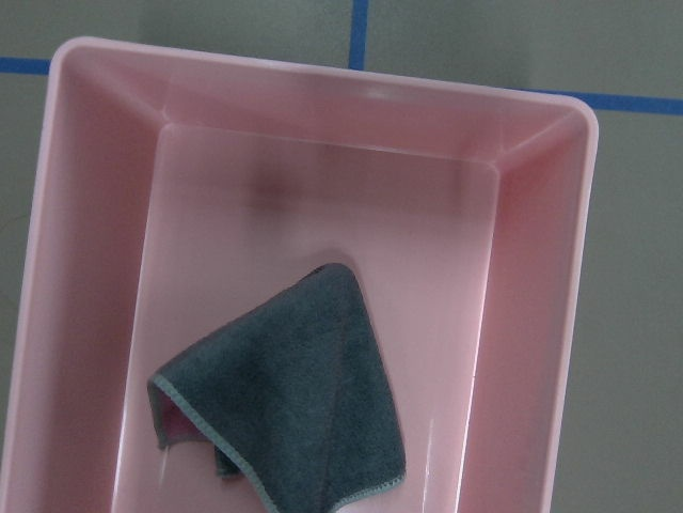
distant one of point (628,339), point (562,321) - point (628,339)
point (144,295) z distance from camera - 31.9 centimeters
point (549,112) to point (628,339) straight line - 17.7 centimeters
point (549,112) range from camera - 22.8 centimeters
